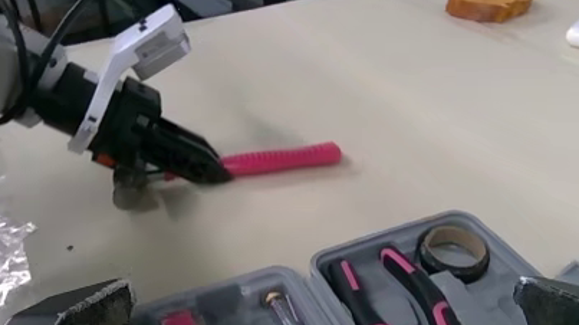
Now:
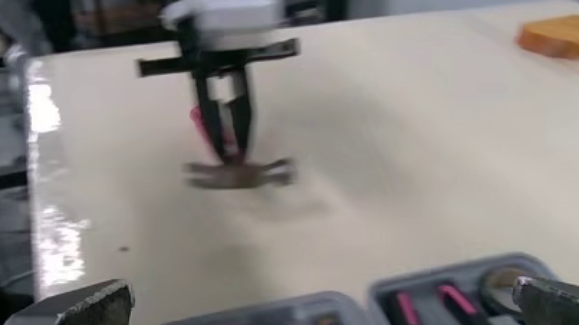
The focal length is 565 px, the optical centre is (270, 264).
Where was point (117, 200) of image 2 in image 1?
[60, 200]
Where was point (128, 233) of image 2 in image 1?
[71, 231]
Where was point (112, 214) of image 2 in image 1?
[56, 214]
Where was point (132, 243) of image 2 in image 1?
[77, 241]
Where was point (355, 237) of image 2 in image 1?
[298, 213]
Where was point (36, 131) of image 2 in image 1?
out of view
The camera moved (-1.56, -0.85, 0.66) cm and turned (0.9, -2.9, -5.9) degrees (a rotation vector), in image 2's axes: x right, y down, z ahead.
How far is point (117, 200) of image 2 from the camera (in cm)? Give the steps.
In image 1: (60, 200)
Lens distortion: small
Corrected for the turn = (60, 200) rotated by (-0.9, 2.9, 5.9) degrees = (99, 191)
Shift in x = 99 - 117 = -18 px
Pixels from centre = 99 - 270 = -171 px
Depth = (focal length * move right - pixels from centre * move ahead) / shift = (565 * (-1.56) - (-171) * 0.66) / (-18) = (-881.4 - (-112.86)) / (-18) = -768.54 / (-18) = 42.7 cm
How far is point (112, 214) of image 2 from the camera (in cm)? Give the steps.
In image 1: (56, 214)
Lens distortion: small
Corrected for the turn = (56, 214) rotated by (-0.9, 2.9, 5.9) degrees = (94, 204)
Shift in x = 94 - 112 = -18 px
Pixels from centre = 94 - 270 = -176 px
Depth = (focal length * move right - pixels from centre * move ahead) / shift = (565 * (-1.56) - (-176) * 0.66) / (-18) = (-881.4 - (-116.16)) / (-18) = -765.24 / (-18) = 42.5 cm
